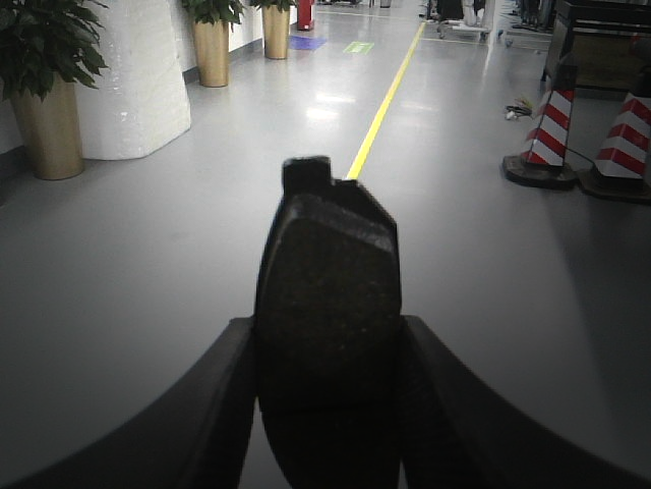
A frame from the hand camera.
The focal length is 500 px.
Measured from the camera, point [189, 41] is 404 cm away.
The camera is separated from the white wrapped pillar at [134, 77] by 260 cm.
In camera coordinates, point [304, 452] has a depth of 13 cm.
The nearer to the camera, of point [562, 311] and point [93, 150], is point [562, 311].
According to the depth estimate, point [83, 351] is 151 cm from the camera.
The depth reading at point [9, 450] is 121 cm.
